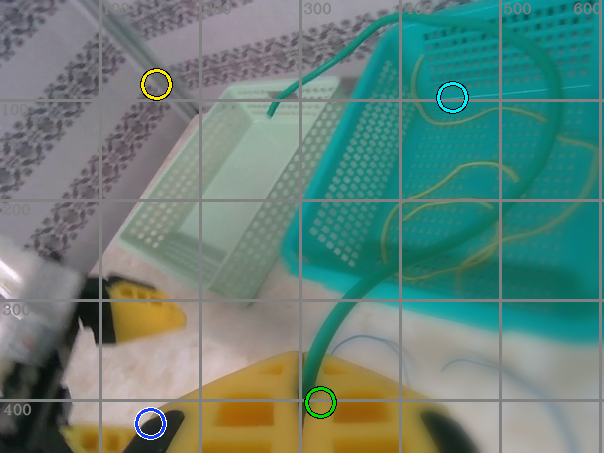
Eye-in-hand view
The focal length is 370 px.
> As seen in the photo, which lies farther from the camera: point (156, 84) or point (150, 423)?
point (156, 84)
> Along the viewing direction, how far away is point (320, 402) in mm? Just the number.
67
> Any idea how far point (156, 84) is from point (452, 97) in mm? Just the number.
657
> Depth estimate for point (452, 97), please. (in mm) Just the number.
480
